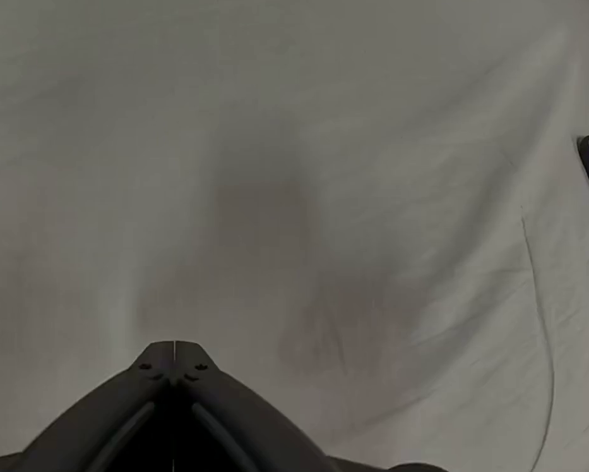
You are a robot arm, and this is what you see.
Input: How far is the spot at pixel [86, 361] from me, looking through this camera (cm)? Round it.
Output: roughly 14 cm
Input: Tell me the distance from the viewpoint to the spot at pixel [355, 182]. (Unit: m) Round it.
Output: roughly 0.19 m
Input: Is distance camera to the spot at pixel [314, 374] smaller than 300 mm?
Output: yep
